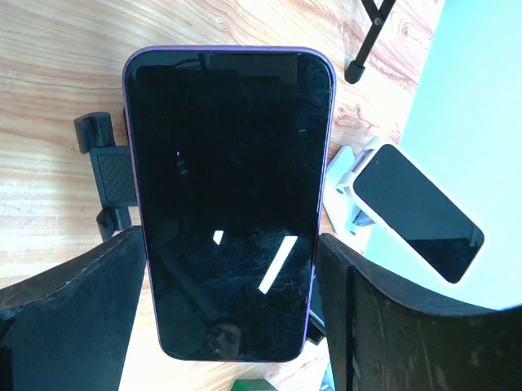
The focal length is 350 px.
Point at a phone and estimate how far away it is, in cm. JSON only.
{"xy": [228, 105], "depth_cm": 11.2}
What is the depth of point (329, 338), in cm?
12.5
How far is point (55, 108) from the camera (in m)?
0.187
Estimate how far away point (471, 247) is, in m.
0.351
